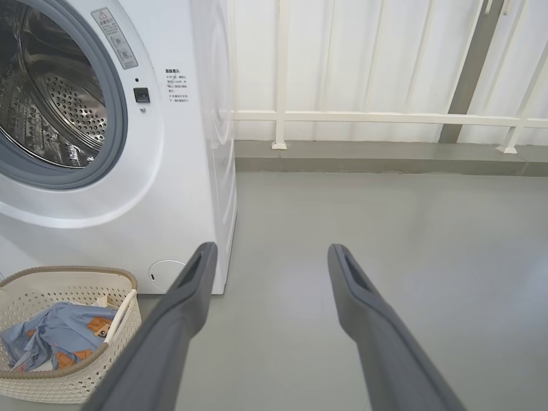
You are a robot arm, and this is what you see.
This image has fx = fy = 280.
distance from camera to pixel (237, 81)? (Unit: cm) Reply in plain English. 122.0 centimetres from the camera.
Depth of the low ledge @ (412, 162) from the viewer? (Unit: cm) Reply in plain English. It's about 127.5 centimetres away.
checking depth order, pixel (232, 209) or pixel (407, 60) nearer the camera? Reply in plain English. Should be pixel (232, 209).
The white railing @ (412, 118) — depth? (Unit: cm) Reply in plain English. The white railing @ (412, 118) sits about 126.5 centimetres away.
How far are the low ledge @ (412, 162) and the white railing @ (412, 118) from each other? (Unit: cm) Reply in plain English. Estimated: 19.4 centimetres.
